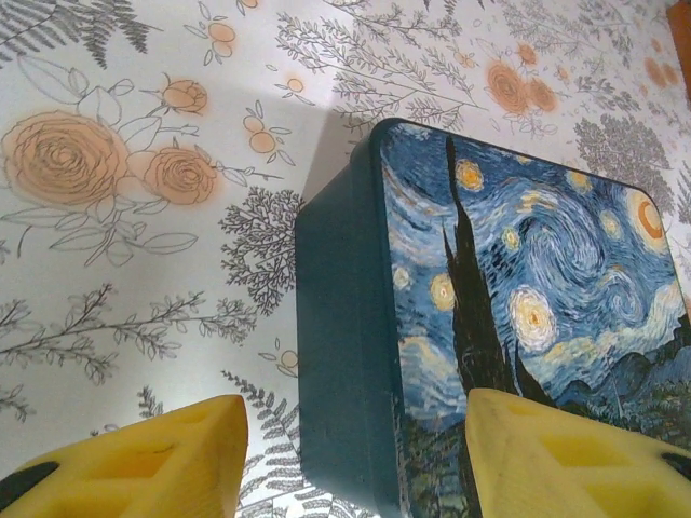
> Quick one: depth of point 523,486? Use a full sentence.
Point 523,486 sits 6 centimetres from the camera.
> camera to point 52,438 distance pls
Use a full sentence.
The camera is separated from point 52,438 by 13 centimetres.
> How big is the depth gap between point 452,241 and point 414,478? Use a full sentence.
How much farther point 452,241 is than point 414,478 from the camera: 3 centimetres.
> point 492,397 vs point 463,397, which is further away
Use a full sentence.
In this photo, of point 492,397 and point 463,397, the more distant one is point 463,397.
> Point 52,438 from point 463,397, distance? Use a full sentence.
From point 52,438 to point 463,397 it is 13 centimetres.
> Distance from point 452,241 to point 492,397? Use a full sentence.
From point 492,397 to point 452,241 it is 6 centimetres.
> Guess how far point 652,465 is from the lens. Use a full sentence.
In camera coordinates, point 652,465 has a depth of 6 centimetres.
